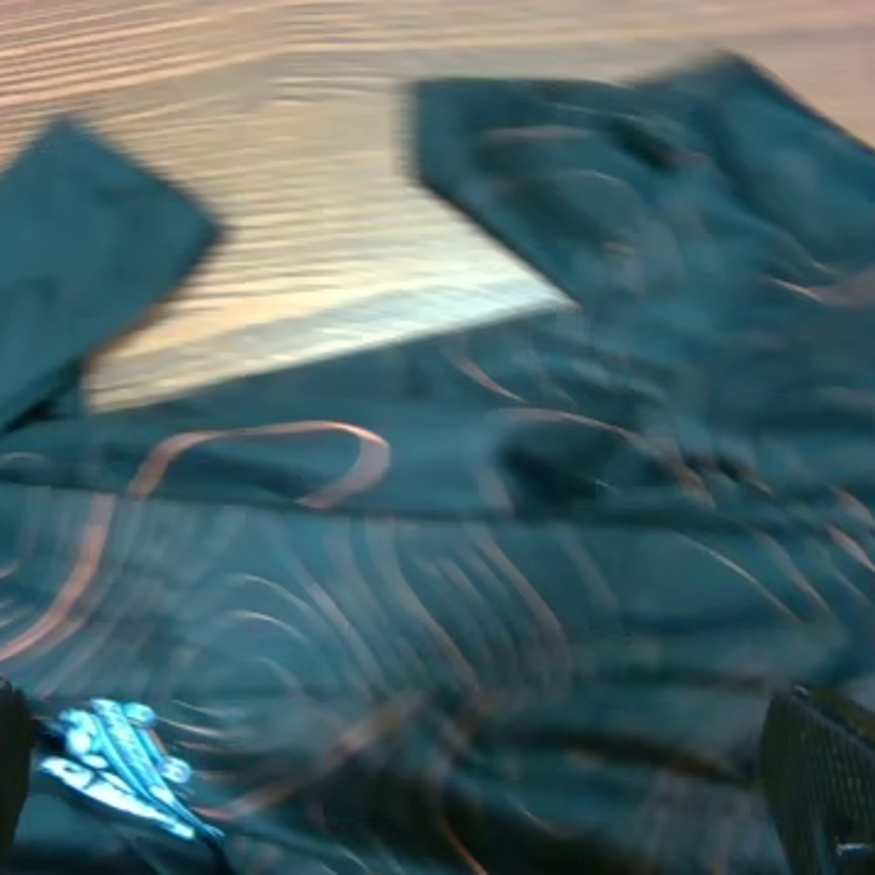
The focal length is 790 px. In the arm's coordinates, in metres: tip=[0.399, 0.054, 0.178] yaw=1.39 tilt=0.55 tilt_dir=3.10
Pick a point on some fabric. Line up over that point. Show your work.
Fabric: at (458, 562)
Spot straight below the gripper: (443, 595)
Gap right in the image ~ 0.005 m
Gap up in the image ~ 0.012 m
Image right, in the arm's axes = (cos(yaw), sin(yaw)) = (cos(1.39), sin(1.39)) = (0.180, 0.984)
Image up, in the arm's axes = (-sin(yaw), cos(yaw)) = (-0.984, 0.180)
Move = gap right * image right + gap up * image up = 0.005 * (0.180, 0.984) + 0.012 * (-0.984, 0.180) = (-0.011, 0.007) m
New position = tip + move = (0.399, 0.054) + (-0.011, 0.007) = (0.388, 0.061) m
Distance to move = sqrt((-0.011)**2 + 0.007**2) = 0.013 m
Already lined up (within 0.02 m)? 0.013 < 0.02, so yes
